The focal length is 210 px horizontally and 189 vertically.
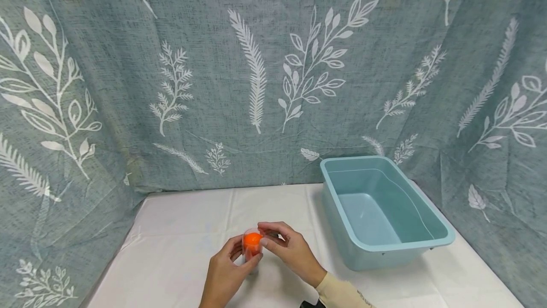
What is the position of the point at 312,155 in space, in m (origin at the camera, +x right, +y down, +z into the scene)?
(0.101, 0.008, 0.713)

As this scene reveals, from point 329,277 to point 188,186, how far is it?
0.545m

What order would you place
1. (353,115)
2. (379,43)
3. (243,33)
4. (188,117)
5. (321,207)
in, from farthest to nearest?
(321,207) → (353,115) → (188,117) → (379,43) → (243,33)

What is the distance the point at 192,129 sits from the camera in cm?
58.6

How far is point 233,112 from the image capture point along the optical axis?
1.835 feet

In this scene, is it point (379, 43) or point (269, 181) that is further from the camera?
point (269, 181)

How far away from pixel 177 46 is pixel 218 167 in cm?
38.3

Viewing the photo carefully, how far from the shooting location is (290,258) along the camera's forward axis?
408mm

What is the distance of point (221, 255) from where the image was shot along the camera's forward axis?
41.7 centimetres

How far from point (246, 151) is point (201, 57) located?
11.84 inches

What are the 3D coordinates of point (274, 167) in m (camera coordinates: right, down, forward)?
(-0.030, 0.054, 0.720)

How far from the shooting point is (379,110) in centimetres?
61.4

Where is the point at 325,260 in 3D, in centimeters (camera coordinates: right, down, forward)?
(11.4, 31.8, 56.5)

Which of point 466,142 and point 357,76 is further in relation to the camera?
point 466,142

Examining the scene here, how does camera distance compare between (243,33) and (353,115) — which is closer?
(243,33)

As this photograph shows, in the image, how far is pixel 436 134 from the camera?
0.691 meters

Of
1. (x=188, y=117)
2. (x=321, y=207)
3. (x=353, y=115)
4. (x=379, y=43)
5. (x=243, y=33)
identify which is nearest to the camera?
(x=243, y=33)

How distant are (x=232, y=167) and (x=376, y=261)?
19.82 inches

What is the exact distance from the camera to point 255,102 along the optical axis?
1.795ft

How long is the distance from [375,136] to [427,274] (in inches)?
17.05

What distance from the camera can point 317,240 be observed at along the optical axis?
61.2 cm

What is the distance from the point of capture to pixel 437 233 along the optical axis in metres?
0.486

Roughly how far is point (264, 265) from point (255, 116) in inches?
17.18
